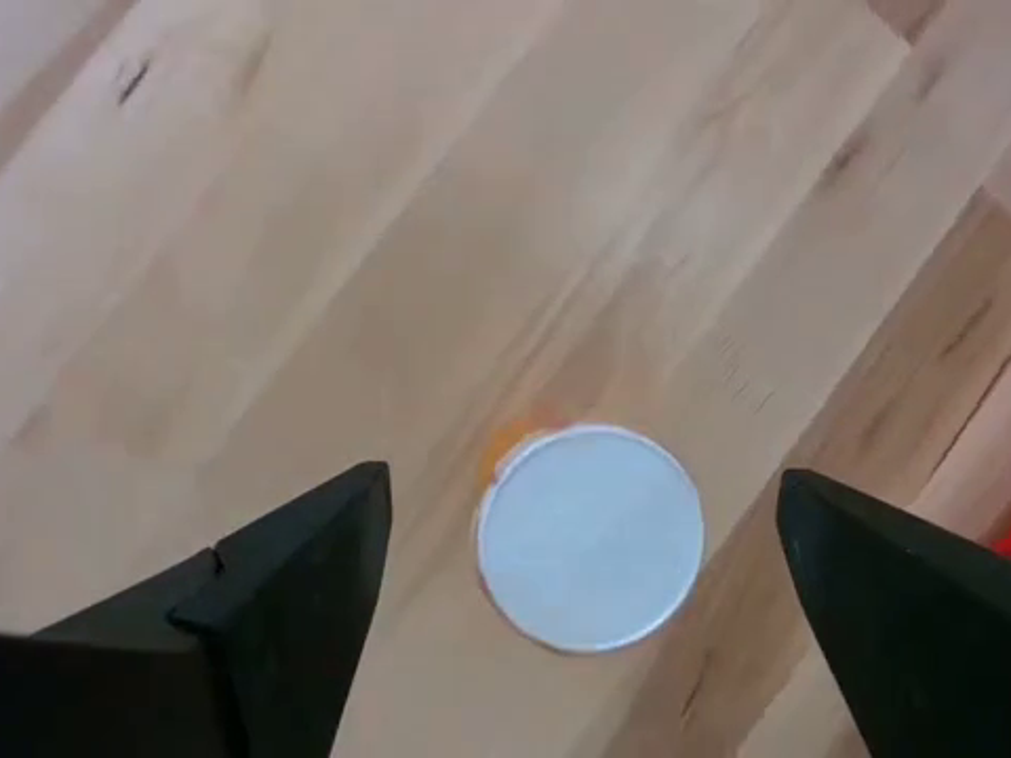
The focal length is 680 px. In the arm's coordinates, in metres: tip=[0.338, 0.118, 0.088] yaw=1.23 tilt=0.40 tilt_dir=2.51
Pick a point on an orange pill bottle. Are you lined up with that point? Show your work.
Orange pill bottle: at (590, 535)
Going straight down, the gripper lands at: (571, 487)
Error right in the picture ~ 0.004 m
Error up in the picture ~ -0.010 m
Picture right, in the arm's axes = (cos(yaw), sin(yaw)) = (cos(1.23), sin(1.23)) = (0.334, 0.942)
Picture up, in the arm's axes = (-sin(yaw), cos(yaw)) = (-0.942, 0.334)
Move = error right * picture right + error up * picture up = 0.004 * (0.334, 0.942) + (-0.010) * (-0.942, 0.334) = (0.011, 0.000) m
Target = tip + move = (0.338, 0.118) + (0.011, 0.000) = (0.349, 0.118) m
Length of the move = sqrt(0.011**2 + 0.000**2) = 0.011 m
Lined up (within 0.02 m)? 0.011 < 0.02, so yes
